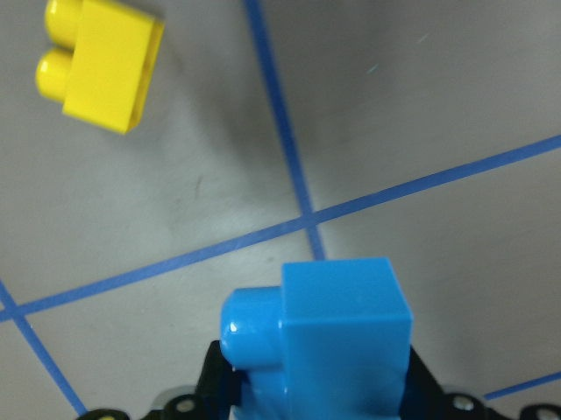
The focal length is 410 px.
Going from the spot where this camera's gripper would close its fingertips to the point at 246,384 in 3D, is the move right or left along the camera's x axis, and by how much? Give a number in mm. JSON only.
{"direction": "left", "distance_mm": 25}

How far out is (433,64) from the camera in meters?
0.273

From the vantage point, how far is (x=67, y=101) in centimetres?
23.2

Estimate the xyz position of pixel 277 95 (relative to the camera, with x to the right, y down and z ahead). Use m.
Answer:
(-0.004, -0.078, 0.273)

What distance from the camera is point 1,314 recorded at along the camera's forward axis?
12.53 inches

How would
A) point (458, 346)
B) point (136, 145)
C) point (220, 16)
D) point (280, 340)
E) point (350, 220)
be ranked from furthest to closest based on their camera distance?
point (458, 346)
point (350, 220)
point (136, 145)
point (220, 16)
point (280, 340)

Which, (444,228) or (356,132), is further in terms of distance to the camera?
(444,228)

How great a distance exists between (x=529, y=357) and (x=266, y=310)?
358 mm

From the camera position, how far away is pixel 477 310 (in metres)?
0.355

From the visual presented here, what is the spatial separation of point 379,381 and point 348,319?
2.5cm

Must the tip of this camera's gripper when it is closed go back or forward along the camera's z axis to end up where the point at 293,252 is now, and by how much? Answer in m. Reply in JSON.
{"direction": "forward", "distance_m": 0.159}

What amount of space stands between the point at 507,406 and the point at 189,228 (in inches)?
14.14

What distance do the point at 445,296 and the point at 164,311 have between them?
0.236 meters

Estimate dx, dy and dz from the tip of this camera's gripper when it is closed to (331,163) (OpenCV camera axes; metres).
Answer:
(0.023, -0.093, 0.134)

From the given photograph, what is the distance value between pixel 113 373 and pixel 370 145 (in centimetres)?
28.5

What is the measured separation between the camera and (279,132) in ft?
0.928

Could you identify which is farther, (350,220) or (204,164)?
(350,220)

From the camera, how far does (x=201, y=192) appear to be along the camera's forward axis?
295 mm

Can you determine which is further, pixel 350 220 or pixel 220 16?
pixel 350 220

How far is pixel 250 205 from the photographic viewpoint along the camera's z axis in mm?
302

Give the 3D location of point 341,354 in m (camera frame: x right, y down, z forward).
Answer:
(0.018, 0.043, 0.123)

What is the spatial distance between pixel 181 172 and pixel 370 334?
0.670ft

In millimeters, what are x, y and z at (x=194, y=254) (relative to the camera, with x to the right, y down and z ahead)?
(-68, 33, 313)

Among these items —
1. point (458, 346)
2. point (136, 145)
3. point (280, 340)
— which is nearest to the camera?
point (280, 340)

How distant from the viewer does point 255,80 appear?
0.268 meters

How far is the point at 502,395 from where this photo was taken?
39.7 cm

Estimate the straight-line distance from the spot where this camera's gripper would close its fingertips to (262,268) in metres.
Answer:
0.165
